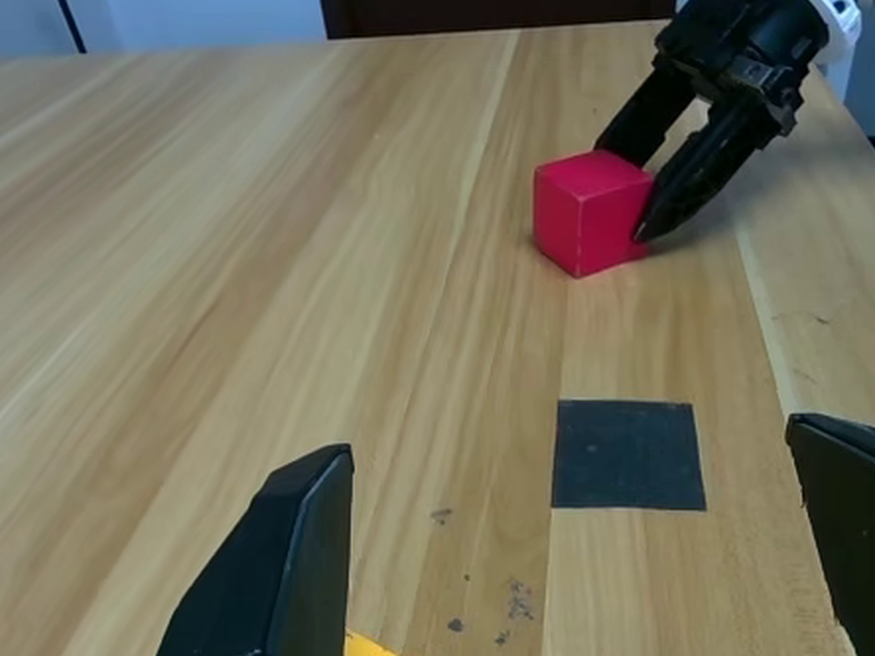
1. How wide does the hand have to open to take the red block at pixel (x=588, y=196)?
Looks like 49 mm.
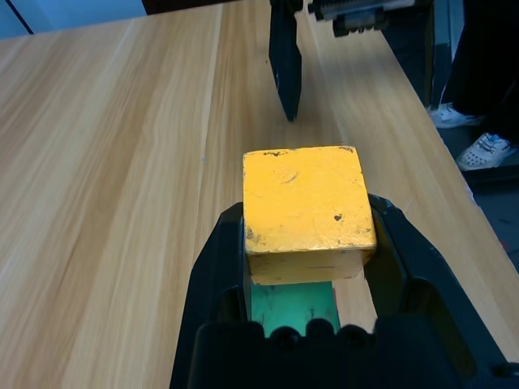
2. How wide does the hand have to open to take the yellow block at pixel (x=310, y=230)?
Looks like 41 mm.
